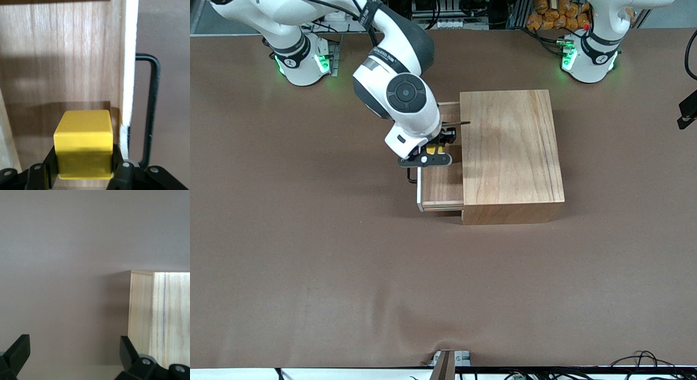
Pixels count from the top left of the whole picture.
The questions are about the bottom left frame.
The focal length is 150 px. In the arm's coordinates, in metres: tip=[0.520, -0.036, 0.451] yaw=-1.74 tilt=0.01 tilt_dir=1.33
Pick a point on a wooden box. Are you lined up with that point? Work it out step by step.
Wooden box: at (170, 316)
Where the gripper would land: (83, 292)
Offset right in the picture ≈ 0.241 m
Offset up in the picture ≈ -0.045 m
Picture right, in the arm's axes = (cos(yaw), sin(yaw)) = (cos(-1.74), sin(-1.74)) = (-0.168, -0.986)
Picture up, in the arm's axes = (-sin(yaw), cos(yaw)) = (0.986, -0.168)
Move = offset right · picture right + offset up · picture up = 0.241 · (-0.168, -0.986) + (-0.045) · (0.986, -0.168) = (-0.085, -0.230) m
Target = tip + move = (0.520, -0.036) + (-0.085, -0.230) = (0.435, -0.266) m
Distance to move = √((-0.085)² + (-0.230)²) = 0.245 m
Lined up (within 0.02 m)? 0.245 ≥ 0.02, so no
